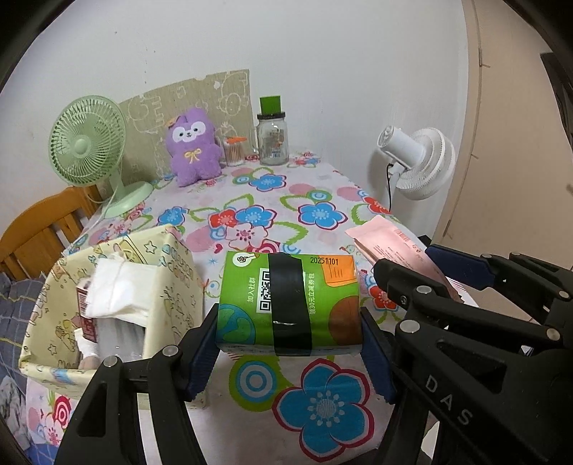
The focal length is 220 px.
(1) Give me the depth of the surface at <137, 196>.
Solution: approximately 47.7 cm
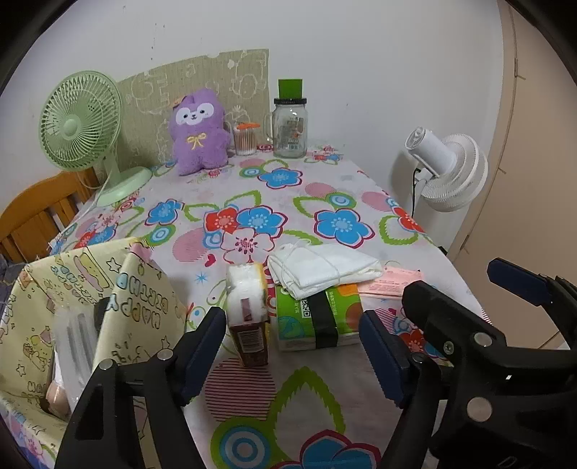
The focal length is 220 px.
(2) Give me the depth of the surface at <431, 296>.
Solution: approximately 7.6 cm
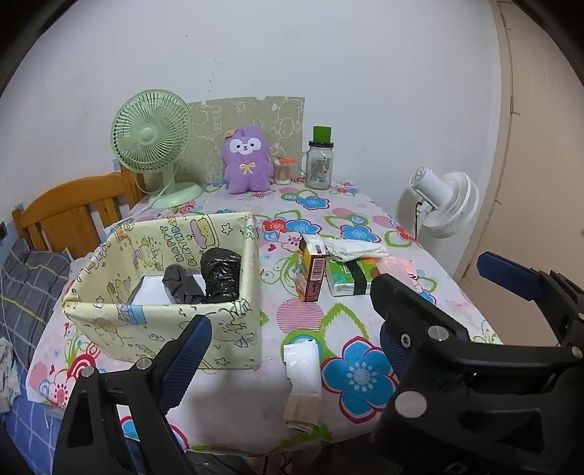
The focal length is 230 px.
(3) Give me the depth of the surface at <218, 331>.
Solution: approximately 15.4 cm
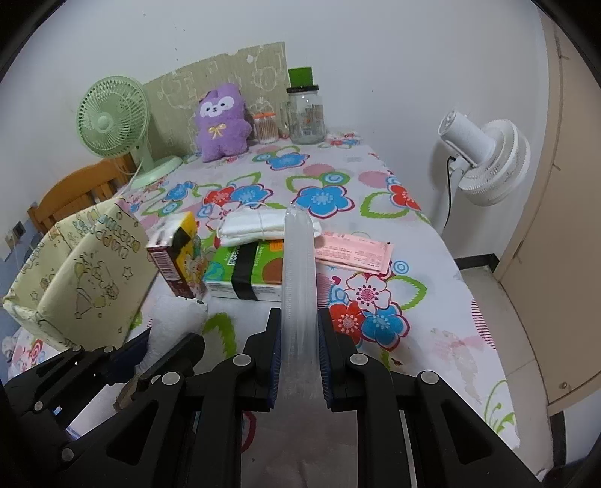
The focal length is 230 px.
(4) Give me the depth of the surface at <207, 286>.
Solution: approximately 18.8 cm
